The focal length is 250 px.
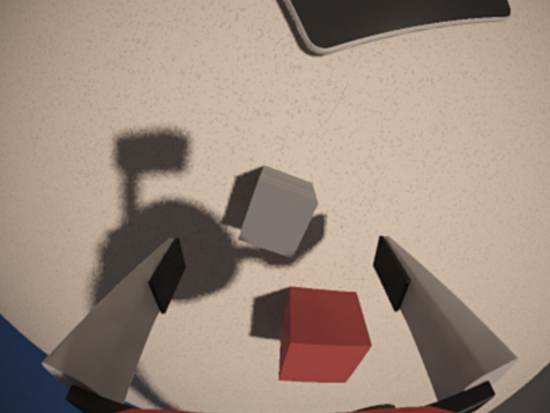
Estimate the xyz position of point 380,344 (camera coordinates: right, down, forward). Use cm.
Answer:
(10.3, 13.5, 20.5)

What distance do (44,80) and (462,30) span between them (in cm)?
29.9

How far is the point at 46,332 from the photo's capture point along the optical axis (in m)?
0.274

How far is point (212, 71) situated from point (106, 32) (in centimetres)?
8.5

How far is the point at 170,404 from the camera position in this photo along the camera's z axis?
0.311 meters

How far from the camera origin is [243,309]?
0.621 feet

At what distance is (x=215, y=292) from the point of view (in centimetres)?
18.3

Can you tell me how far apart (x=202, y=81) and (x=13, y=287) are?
458mm

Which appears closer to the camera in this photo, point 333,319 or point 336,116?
point 336,116

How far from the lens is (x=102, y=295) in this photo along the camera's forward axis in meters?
0.201

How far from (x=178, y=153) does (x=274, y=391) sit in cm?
28.9

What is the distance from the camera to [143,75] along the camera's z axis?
12.2cm

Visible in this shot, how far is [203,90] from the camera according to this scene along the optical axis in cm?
12.6

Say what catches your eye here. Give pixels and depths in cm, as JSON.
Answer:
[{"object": "block", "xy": [279, 212], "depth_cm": 11.9}, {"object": "cube", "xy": [321, 336], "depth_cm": 13.6}]

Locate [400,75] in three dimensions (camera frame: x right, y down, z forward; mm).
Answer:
(70, -73, 115)

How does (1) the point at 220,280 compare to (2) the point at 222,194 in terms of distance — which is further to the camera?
(1) the point at 220,280

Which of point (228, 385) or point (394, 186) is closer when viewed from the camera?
point (394, 186)

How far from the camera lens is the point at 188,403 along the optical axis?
11.66 inches
